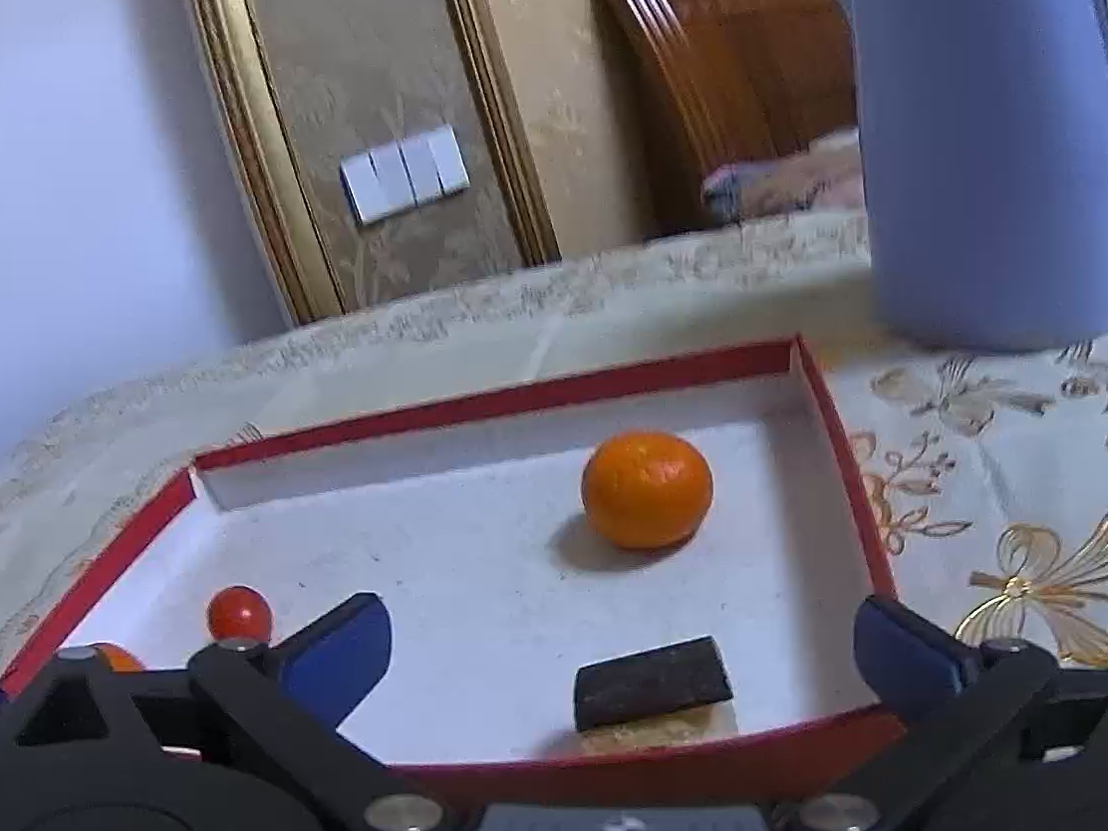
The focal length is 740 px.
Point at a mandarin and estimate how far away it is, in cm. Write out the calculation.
Position in the image: (645, 483)
Edge pixels: (581, 490), (711, 490)
Size in pixels = 711 - 581 = 130 px
Physical size ≈ 4.3 cm
Distance = focal length × physical size / size in pixels = 740 × 4.3 / 130 = 24.5 cm
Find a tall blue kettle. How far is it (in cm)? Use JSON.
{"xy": [1010, 172], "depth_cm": 28.6}
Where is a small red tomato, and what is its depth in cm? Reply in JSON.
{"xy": [235, 614], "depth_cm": 24.0}
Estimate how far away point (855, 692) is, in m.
0.178
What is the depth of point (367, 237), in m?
0.966
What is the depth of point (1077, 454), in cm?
23.3
